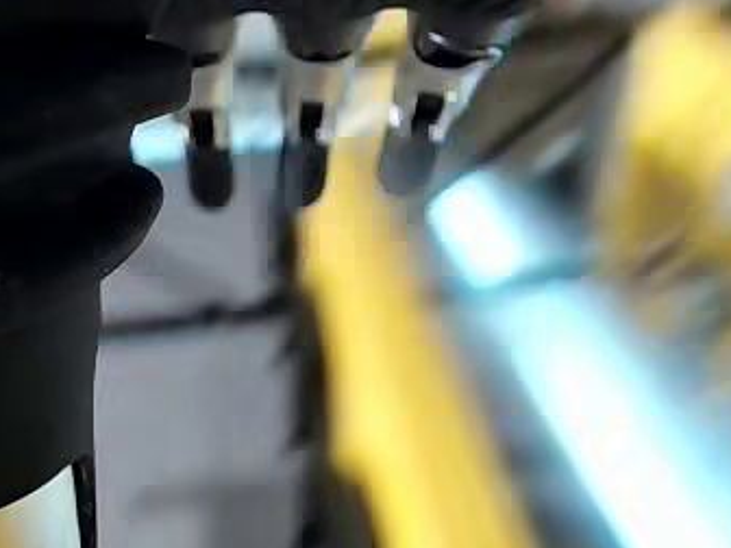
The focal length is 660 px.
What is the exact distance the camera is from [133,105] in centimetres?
5.7

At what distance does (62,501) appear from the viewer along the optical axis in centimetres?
6.5

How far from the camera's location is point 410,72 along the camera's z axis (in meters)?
0.145

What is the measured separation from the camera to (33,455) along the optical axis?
0.060 meters

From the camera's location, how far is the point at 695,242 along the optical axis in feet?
2.789

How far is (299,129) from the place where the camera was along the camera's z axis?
0.518 feet

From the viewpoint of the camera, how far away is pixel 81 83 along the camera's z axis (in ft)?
0.168

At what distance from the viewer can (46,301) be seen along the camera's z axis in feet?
0.175

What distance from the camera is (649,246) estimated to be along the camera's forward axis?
921 millimetres
